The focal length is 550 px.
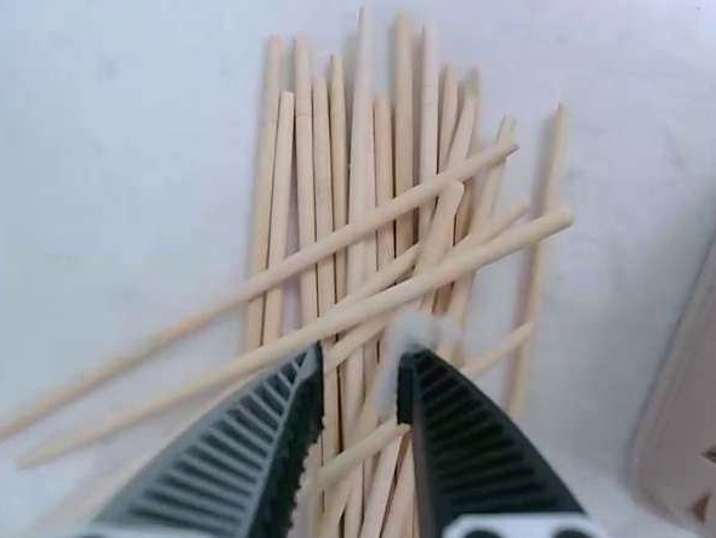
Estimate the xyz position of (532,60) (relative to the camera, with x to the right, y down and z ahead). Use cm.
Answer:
(5.5, -6.6, 17.3)

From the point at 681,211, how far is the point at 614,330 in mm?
43

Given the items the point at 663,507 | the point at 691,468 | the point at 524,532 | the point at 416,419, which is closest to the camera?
the point at 524,532

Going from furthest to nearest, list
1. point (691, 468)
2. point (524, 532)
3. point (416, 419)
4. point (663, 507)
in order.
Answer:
point (663, 507) → point (691, 468) → point (416, 419) → point (524, 532)

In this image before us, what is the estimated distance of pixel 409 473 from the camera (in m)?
0.17

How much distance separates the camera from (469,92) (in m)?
0.17

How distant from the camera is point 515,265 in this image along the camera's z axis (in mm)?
176

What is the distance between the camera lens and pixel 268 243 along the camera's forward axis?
0.578ft

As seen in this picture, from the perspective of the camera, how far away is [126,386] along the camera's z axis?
182 millimetres

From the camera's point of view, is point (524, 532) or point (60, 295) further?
point (60, 295)

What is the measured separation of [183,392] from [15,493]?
0.229ft

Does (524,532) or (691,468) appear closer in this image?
(524,532)

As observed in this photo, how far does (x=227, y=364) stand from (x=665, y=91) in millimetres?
162

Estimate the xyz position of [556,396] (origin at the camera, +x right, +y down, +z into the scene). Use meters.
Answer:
(0.064, 0.041, 0.177)

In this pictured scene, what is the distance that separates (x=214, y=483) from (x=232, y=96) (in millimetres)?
128

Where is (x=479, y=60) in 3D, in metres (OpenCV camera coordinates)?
(0.039, -0.066, 0.174)

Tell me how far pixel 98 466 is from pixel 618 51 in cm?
21.5

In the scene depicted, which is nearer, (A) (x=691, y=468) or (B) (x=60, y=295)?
(A) (x=691, y=468)

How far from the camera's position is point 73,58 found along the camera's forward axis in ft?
0.59

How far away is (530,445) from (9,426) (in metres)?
0.17

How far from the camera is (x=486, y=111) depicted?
174mm

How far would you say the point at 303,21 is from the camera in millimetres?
176

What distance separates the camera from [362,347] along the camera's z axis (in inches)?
6.68
